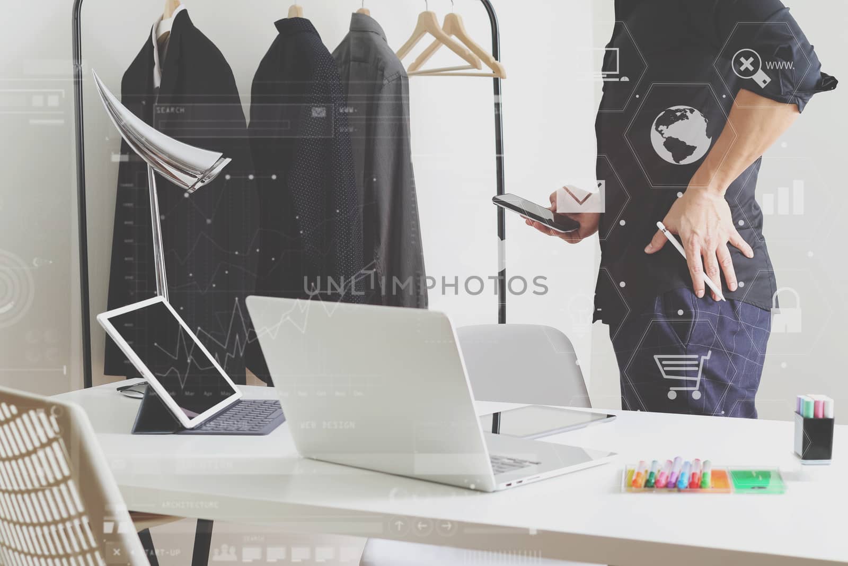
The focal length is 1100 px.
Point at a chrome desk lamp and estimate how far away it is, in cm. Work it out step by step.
Location: (161, 163)
Edges: (93, 71), (166, 298)
Apparent span = √((166 − 93)² + (298 − 71)²) = 238 px
Actual span ≈ 45.3 cm
Depth = focal length × actual span / apparent span = 1100 × 45.3 / 238 = 209.4 cm
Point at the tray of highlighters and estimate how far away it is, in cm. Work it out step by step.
Location: (718, 481)
Edges: (621, 483), (783, 481)
Apparent span = √((783 − 621)² + (483 − 481)²) = 162 px
Actual span ≈ 19.9 cm
Depth = focal length × actual span / apparent span = 1100 × 19.9 / 162 = 135.1 cm
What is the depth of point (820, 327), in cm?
269.7
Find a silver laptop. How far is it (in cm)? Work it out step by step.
Location: (392, 395)
Edges: (247, 304), (588, 467)
Apparent span = √((588 − 247)² + (467 − 304)²) = 378 px
Actual span ≈ 46.6 cm
Depth = focal length × actual span / apparent span = 1100 × 46.6 / 378 = 135.6 cm
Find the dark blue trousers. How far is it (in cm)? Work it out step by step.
Location: (693, 355)
Edges: (618, 358), (764, 353)
Apparent span = √((764 − 618)² + (358 − 353)²) = 146 px
Actual span ≈ 31.1 cm
Depth = focal length × actual span / apparent span = 1100 × 31.1 / 146 = 234.3 cm
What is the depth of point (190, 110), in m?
2.536
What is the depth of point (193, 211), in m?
2.547
